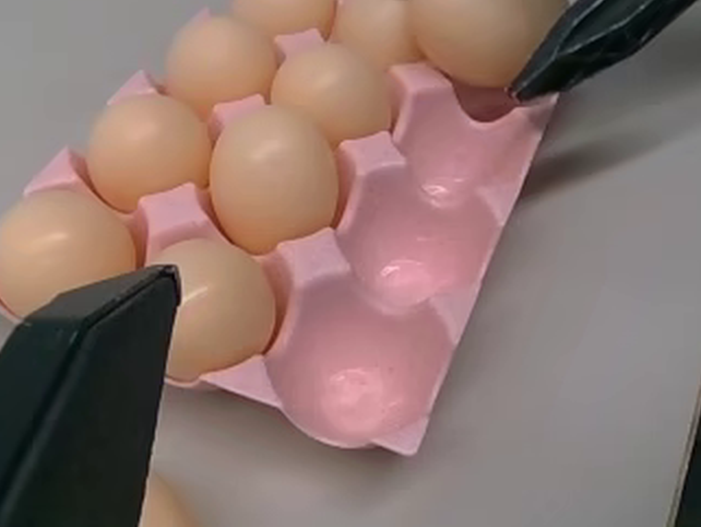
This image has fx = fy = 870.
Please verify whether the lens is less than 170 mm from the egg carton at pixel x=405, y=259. no
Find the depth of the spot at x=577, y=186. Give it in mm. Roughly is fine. 315
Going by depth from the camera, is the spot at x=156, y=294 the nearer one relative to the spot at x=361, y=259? yes
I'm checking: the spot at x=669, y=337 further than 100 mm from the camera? yes
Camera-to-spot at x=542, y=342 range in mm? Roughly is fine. 265
